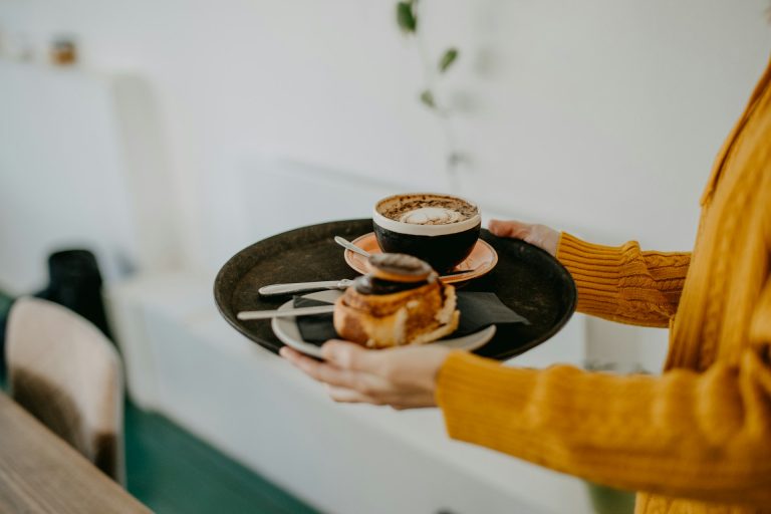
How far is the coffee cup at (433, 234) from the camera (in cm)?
74.6
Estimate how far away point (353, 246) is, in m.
0.800
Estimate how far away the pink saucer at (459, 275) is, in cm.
81.3
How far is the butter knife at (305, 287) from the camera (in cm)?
74.5
